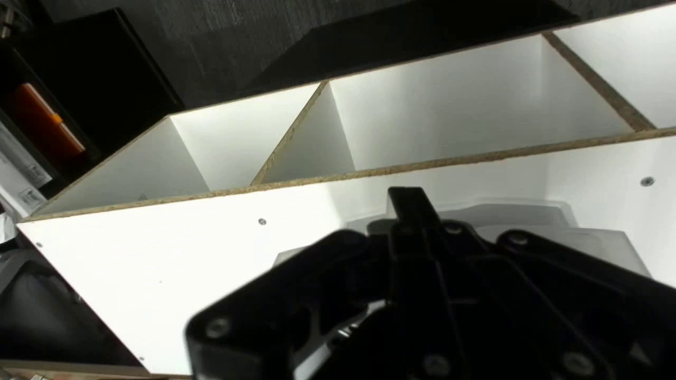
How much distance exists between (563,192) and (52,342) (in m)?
1.41

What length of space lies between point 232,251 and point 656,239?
359 mm

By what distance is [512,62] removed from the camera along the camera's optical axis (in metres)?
0.51

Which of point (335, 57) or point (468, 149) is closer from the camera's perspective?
point (468, 149)

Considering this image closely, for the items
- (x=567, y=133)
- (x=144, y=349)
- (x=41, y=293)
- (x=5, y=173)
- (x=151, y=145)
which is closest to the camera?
(x=567, y=133)

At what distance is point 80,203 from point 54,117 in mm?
548

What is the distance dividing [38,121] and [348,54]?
74.2cm

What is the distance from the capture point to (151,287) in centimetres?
46.2

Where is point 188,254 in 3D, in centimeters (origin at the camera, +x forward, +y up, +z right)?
(41.0, -6.6, -16.0)

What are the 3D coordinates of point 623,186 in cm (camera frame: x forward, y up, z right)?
(26.9, 0.4, 19.6)

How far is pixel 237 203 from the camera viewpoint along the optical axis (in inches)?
13.85

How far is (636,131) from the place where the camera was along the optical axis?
0.26m

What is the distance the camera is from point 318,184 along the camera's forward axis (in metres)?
0.32

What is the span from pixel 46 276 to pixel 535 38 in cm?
130.3

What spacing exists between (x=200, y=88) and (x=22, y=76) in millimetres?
448

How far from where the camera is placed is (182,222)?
0.38 metres

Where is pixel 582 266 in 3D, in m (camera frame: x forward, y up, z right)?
(0.107, -0.021, 0.067)

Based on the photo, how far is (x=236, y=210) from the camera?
357mm

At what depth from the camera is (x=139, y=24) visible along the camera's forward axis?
1.14m

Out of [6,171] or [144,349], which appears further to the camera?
[6,171]

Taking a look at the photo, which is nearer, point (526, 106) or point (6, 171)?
point (526, 106)

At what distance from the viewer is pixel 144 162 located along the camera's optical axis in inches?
23.89

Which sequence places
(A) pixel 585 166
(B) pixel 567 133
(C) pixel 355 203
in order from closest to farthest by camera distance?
(A) pixel 585 166, (C) pixel 355 203, (B) pixel 567 133
